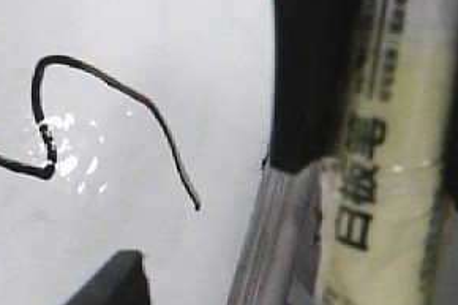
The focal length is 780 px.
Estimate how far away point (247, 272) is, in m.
0.270
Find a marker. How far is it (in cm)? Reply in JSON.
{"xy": [384, 206], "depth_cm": 10.5}
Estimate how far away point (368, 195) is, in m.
0.106
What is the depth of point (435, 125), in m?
0.103
